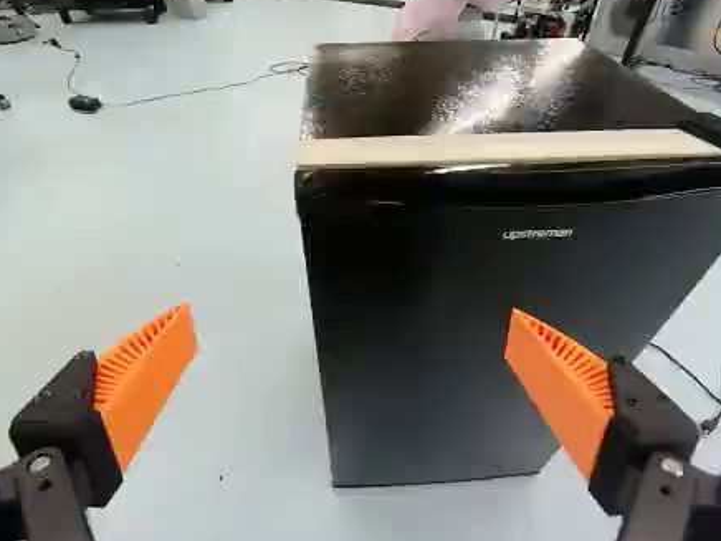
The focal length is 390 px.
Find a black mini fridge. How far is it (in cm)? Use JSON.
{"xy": [480, 179], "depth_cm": 36.6}
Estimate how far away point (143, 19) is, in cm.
394.1
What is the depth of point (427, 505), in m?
0.82
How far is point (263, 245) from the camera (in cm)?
142.8
